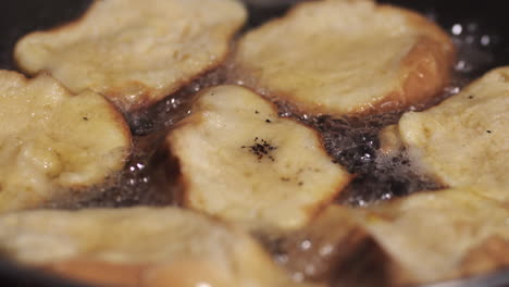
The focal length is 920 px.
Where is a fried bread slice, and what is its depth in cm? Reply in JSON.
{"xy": [251, 162], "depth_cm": 38.4}
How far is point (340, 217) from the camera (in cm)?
35.2
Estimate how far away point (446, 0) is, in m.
0.514
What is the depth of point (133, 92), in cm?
43.2
